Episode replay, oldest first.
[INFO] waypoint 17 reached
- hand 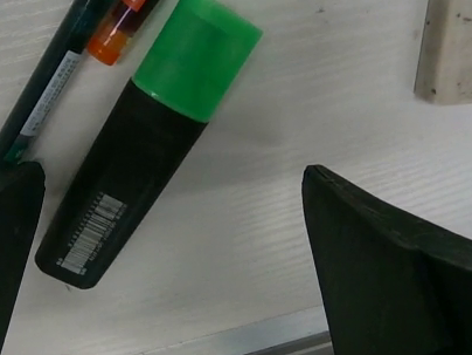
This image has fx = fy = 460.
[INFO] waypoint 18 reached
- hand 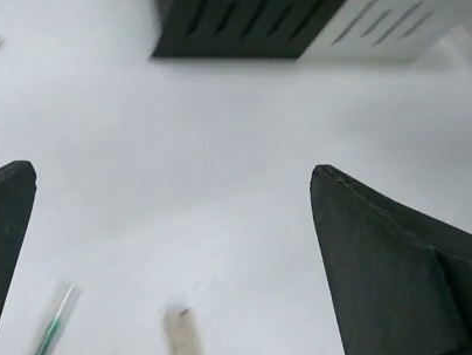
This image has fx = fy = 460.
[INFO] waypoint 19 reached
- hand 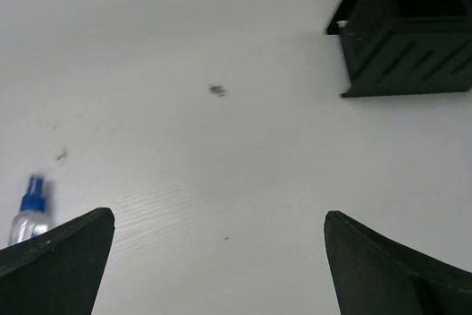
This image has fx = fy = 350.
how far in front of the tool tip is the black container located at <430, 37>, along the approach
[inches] 10 inches
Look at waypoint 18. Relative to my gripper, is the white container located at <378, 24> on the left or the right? right
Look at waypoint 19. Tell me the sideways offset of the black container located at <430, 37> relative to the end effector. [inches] 8 inches right
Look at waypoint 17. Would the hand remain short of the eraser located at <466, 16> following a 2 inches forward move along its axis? no
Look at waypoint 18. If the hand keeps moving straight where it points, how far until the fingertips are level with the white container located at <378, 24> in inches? 13 inches
